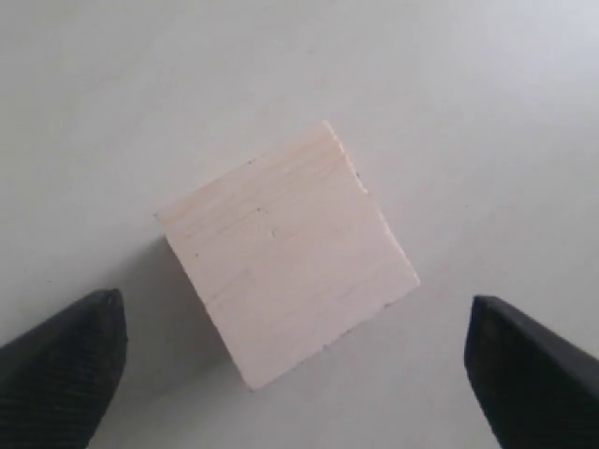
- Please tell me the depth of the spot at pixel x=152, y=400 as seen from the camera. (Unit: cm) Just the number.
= 24.3
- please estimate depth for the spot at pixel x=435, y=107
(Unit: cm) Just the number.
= 29.1
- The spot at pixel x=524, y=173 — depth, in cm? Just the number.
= 29.6
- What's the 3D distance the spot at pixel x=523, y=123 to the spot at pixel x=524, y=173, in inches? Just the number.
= 1.3
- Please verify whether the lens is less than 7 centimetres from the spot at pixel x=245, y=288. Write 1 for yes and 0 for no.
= 0
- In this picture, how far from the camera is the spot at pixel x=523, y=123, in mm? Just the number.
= 300
